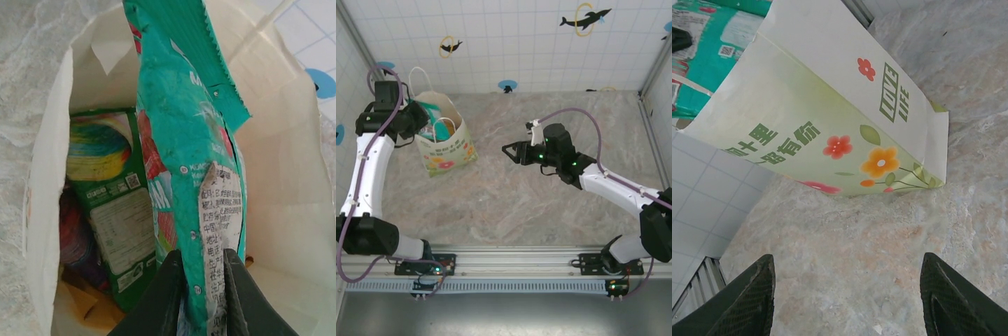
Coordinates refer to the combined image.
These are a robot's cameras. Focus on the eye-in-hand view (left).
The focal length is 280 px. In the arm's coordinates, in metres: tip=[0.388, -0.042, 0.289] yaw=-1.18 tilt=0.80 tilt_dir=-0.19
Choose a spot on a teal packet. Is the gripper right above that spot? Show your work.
Teal packet: pixel (185, 175)
Going straight down, the gripper lands at: (114, 236)
Gap right in the image ≈ -0.017 m, after correcting for the viewing angle (in raw pixels, the point is right of the landing spot)
Gap up in the image ≈ 0.027 m
Image right, in the arm's axes = (cos(yaw), sin(yaw)) = (cos(-1.18), sin(-1.18)) = (0.381, -0.925)
Image up, in the arm's axes = (-sin(yaw), cos(yaw)) = (0.925, 0.381)
Move = gap right * image right + gap up * image up = -0.017 * (0.381, -0.925) + 0.027 * (0.925, 0.381) = (0.018, 0.026) m
New position = tip + move = (0.388, -0.042) + (0.018, 0.026) = (0.406, -0.016) m
Distance to move = sqrt(0.018^2 + 0.026^2) = 0.032 m
Lined up (within 0.02 m)? 0.032 >= 0.02, so no
